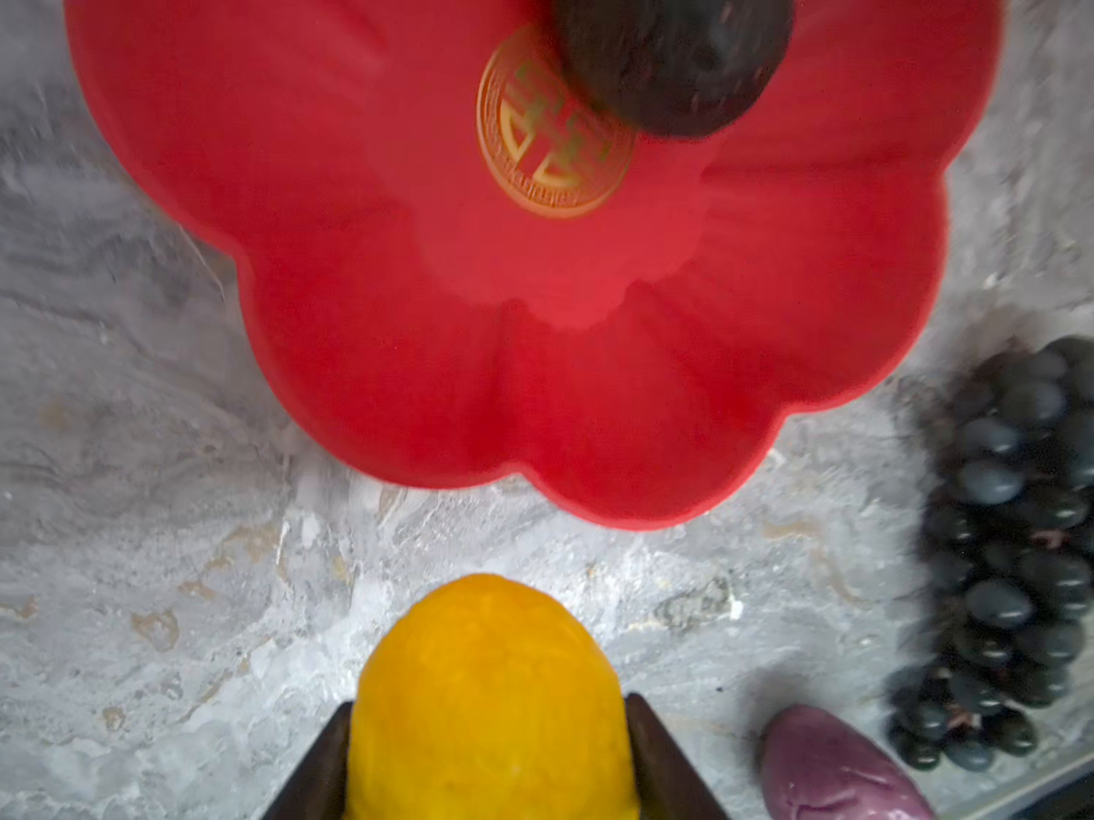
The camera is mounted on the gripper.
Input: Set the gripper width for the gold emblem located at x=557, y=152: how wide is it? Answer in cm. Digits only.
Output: 4.1
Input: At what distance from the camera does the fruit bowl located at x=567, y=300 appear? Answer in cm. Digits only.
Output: 18.4
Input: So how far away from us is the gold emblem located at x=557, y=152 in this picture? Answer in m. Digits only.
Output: 0.177
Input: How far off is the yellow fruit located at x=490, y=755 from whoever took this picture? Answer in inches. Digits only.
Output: 2.6
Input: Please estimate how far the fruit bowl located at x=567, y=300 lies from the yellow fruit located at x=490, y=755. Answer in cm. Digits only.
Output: 15.2
